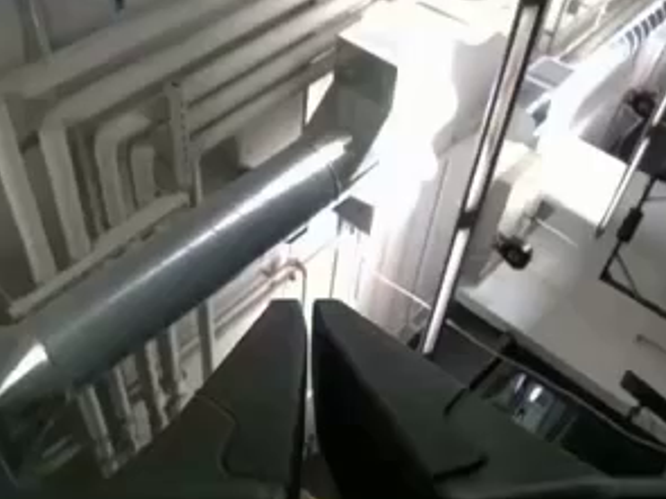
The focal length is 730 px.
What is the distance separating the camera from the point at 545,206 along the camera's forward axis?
503.4 cm

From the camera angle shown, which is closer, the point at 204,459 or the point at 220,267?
the point at 204,459

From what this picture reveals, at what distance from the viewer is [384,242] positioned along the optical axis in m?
3.828

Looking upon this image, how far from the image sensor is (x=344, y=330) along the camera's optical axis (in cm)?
9.4

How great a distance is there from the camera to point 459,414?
0.073m

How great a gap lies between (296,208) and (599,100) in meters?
2.920

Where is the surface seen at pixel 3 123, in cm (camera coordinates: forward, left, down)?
(191.3, 90.4, -34.6)

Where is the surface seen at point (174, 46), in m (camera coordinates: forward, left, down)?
(2.293, 0.509, -0.653)

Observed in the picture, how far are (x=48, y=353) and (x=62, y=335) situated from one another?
0.066 meters

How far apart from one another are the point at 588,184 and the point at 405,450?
5084mm

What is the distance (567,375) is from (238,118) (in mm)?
3063

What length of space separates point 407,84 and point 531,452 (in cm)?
288.3

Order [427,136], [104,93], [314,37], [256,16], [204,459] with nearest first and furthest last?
1. [204,459]
2. [104,93]
3. [256,16]
4. [314,37]
5. [427,136]

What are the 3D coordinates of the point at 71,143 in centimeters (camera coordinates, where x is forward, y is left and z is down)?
(223.6, 82.9, -33.5)

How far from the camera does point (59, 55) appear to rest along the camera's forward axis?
1.992 m

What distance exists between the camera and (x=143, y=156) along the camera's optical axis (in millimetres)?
2451

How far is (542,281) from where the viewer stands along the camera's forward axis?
16.262ft

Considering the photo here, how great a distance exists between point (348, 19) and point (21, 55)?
4.519 feet

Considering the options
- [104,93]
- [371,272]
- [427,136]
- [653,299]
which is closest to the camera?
[104,93]

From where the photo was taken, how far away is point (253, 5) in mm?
2453

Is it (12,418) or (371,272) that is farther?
(371,272)

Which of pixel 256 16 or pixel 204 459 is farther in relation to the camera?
pixel 256 16

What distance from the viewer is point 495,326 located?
5006 mm
